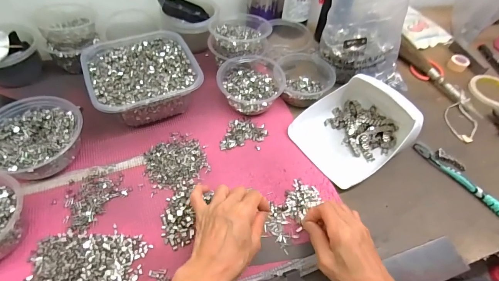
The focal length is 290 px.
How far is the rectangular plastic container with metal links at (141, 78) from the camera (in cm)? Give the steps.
Endpoints: (87, 92), (201, 68)
Actual span: about 20.6 cm
Apparent span = sqrt((201 - 87)^2 + (92 - 68)^2) = 116 px
Distance from the camera = focal length * actual span / apparent span = 290 * 20.6 / 116 = 51.5 cm
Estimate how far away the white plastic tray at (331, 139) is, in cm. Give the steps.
Endpoints: (311, 162), (401, 94)
Actual span: about 18.9 cm
Apparent span = sqrt((401 - 311)^2 + (162 - 94)^2) = 113 px
Distance from the camera = focal length * actual span / apparent span = 290 * 18.9 / 113 = 48.5 cm
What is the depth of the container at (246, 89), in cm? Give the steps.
Endpoints: (217, 85), (285, 85)
Actual span: about 12.6 cm
Apparent span = 285 - 217 = 68 px
Distance from the camera = focal length * actual span / apparent span = 290 * 12.6 / 68 = 53.7 cm
